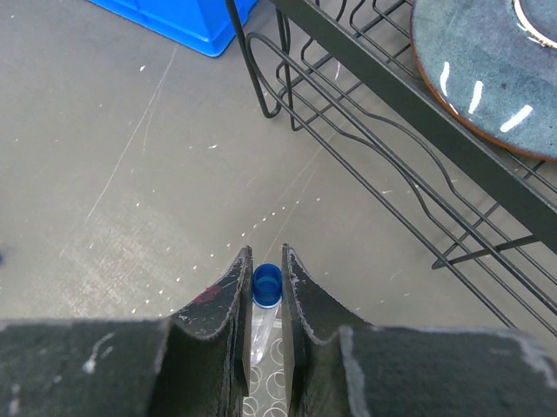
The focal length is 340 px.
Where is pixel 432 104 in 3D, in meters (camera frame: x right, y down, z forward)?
(0.048, -0.033, 0.105)

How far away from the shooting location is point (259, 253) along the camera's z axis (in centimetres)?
25.4

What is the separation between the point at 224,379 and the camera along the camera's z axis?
0.053 m

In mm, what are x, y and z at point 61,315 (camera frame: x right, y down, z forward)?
(-162, 78, 252)

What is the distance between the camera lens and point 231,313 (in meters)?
0.080

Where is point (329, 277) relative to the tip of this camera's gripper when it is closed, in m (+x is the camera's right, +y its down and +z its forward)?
(0.040, 0.027, 0.095)

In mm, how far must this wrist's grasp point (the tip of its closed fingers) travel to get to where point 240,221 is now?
117

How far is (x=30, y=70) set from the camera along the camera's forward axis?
32.9 centimetres

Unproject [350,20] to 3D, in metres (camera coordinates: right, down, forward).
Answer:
(0.062, -0.164, 0.291)

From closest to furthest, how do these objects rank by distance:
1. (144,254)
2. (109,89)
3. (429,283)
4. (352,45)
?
(352,45) → (429,283) → (144,254) → (109,89)

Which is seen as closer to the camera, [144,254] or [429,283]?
[429,283]

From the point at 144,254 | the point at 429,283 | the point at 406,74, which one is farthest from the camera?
the point at 406,74

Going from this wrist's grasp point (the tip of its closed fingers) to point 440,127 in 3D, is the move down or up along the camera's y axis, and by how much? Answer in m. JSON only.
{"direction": "up", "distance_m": 0.047}

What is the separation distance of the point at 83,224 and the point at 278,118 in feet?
0.598

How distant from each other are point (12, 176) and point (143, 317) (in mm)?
177

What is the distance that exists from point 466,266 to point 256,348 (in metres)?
0.157

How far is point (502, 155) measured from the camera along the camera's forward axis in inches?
10.07

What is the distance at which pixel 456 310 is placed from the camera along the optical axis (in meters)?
0.230

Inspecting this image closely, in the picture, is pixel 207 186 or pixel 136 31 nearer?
pixel 207 186

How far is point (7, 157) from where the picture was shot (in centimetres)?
30.0

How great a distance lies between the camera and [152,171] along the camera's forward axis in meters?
0.283

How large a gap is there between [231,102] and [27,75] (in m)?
0.208

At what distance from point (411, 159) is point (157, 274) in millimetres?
213

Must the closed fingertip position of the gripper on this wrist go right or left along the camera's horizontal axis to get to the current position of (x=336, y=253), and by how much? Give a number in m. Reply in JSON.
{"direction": "right", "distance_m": 0.046}

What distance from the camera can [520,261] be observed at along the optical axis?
0.236 metres

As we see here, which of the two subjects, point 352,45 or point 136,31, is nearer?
point 352,45

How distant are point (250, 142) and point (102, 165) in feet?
0.421
